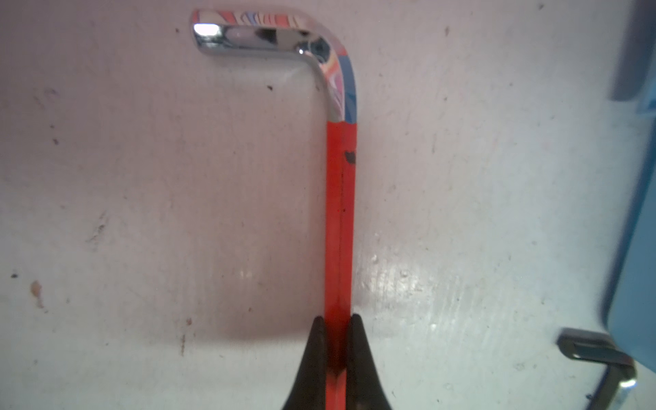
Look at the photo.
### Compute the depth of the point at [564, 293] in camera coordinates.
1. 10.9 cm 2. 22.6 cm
1

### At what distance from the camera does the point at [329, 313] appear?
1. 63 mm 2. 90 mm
2

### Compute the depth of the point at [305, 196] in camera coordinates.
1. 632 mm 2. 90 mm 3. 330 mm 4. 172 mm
2

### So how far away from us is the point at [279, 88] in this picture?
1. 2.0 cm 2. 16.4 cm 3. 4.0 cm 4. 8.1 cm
4

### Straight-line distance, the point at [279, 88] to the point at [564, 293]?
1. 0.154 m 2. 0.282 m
1

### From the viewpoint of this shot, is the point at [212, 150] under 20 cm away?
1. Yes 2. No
1

